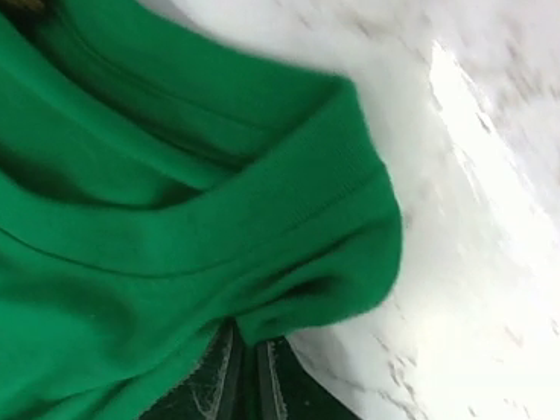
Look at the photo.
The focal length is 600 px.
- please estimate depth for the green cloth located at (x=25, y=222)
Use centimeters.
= 15.8
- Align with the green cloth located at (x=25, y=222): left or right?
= left
